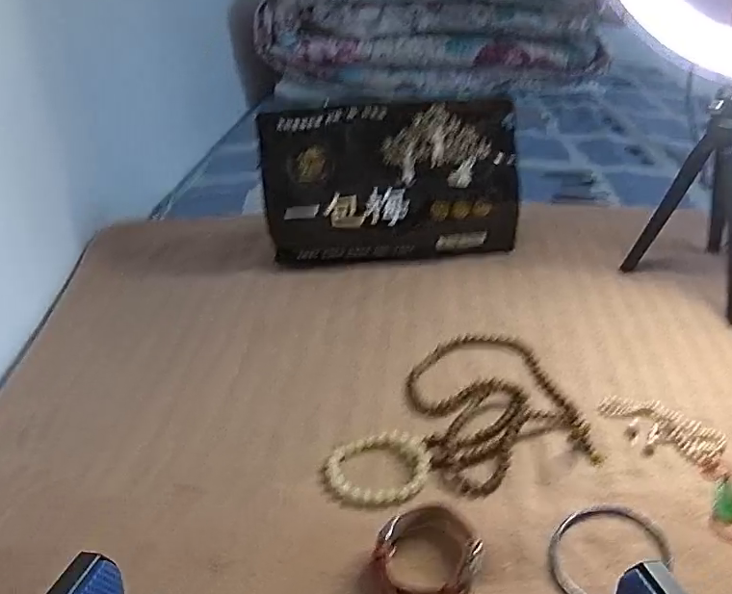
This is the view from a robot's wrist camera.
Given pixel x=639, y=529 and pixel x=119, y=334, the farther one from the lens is pixel x=119, y=334.
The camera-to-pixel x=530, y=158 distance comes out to 0.84 metres.
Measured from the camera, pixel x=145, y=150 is 0.79 metres away.
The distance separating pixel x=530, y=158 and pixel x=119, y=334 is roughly 0.61 metres.
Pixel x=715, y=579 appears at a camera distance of 0.26 metres.
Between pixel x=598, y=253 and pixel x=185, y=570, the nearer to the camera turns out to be pixel x=185, y=570.
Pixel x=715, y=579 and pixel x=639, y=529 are 0.06 metres apart.
